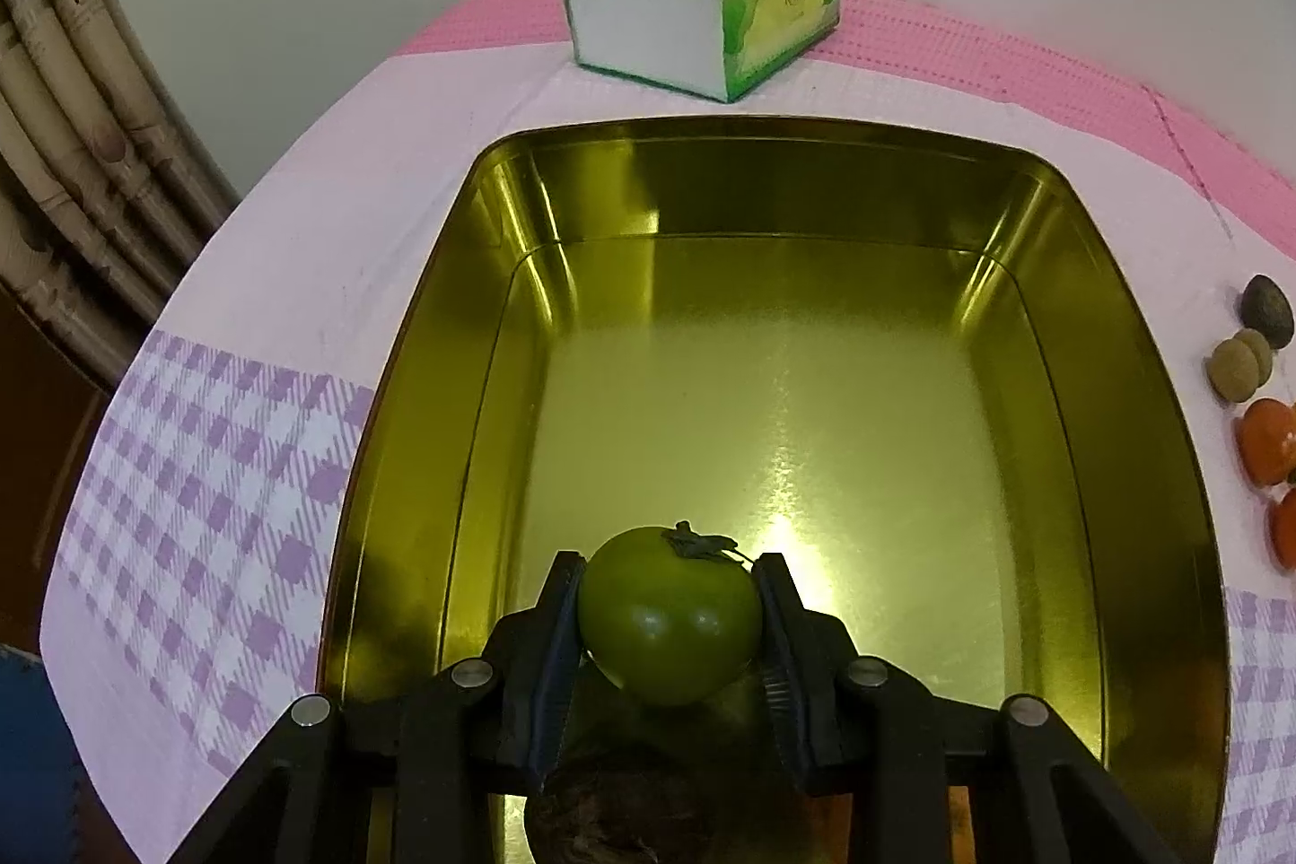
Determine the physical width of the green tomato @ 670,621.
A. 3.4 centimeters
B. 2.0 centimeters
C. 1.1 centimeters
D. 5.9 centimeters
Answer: A. 3.4 centimeters
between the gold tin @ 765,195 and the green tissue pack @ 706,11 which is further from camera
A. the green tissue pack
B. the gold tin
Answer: A. the green tissue pack
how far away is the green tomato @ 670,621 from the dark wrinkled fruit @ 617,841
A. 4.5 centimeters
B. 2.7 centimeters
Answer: A. 4.5 centimeters
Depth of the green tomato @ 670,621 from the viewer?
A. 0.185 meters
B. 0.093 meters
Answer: B. 0.093 meters
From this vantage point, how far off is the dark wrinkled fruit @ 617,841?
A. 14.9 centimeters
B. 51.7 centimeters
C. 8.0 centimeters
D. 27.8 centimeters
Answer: C. 8.0 centimeters
